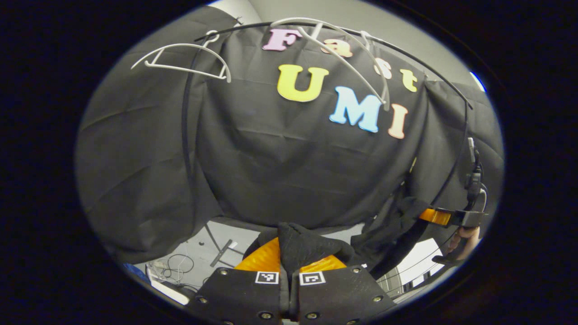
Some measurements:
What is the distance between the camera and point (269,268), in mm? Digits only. 70
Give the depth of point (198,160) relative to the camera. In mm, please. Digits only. 940
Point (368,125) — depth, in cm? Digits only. 84.9
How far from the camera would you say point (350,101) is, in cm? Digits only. 82.8
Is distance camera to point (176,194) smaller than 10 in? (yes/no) no
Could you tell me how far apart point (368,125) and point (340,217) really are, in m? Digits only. 0.829
